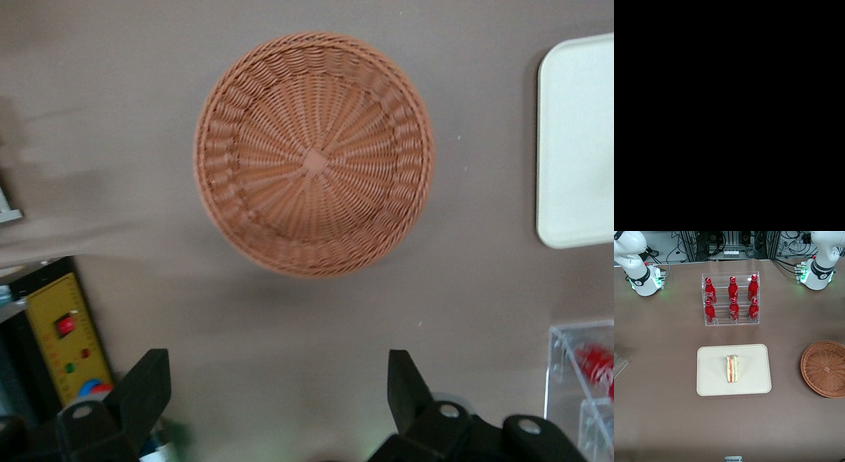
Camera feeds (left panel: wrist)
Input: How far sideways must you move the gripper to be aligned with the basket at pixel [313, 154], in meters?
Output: Close to 0.020 m right.
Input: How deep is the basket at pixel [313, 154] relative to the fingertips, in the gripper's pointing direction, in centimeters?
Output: About 34.9 cm, forward only.
